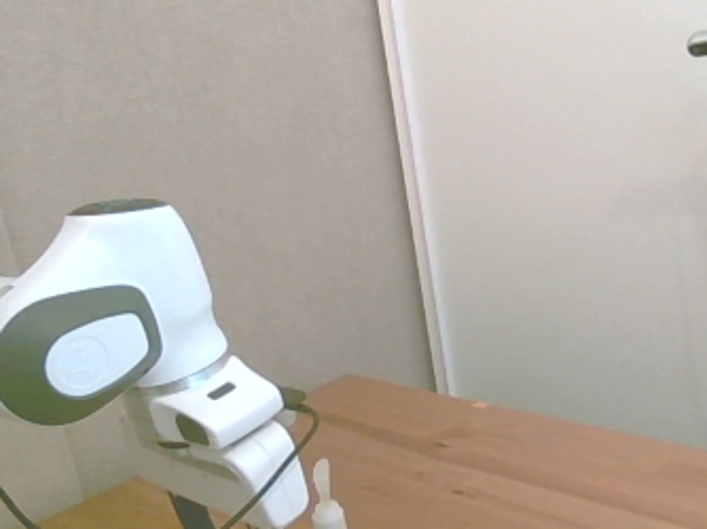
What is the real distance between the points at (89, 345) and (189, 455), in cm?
16.2
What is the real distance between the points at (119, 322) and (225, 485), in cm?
16.3
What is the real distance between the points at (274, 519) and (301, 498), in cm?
2.6
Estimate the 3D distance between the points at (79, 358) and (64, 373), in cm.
1.3
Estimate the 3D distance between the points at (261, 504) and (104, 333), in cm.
16.9
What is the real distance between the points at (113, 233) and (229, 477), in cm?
20.1
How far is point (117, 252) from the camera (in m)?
0.580
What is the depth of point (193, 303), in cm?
62.1
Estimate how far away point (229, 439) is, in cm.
60.1
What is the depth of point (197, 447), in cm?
62.8
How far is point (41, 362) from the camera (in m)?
0.524
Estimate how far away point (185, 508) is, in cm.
72.7
